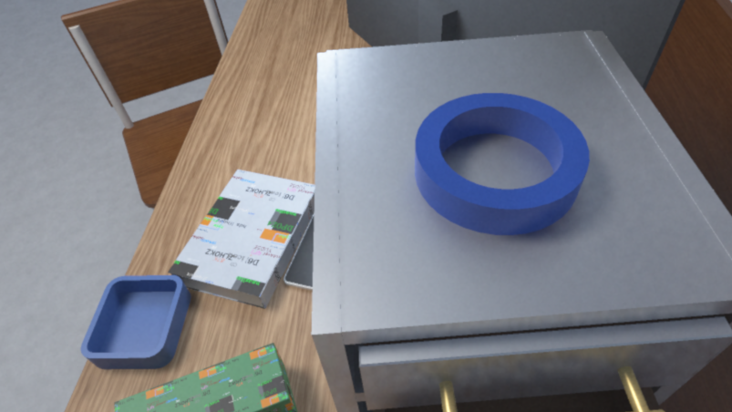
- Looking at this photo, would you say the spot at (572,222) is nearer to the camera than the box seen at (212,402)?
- yep
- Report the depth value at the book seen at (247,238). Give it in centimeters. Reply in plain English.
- 73.3 centimetres.
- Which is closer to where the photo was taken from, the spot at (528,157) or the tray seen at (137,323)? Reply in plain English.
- The spot at (528,157) is nearer.
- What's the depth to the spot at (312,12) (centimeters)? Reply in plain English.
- Close to 124.0 centimetres.
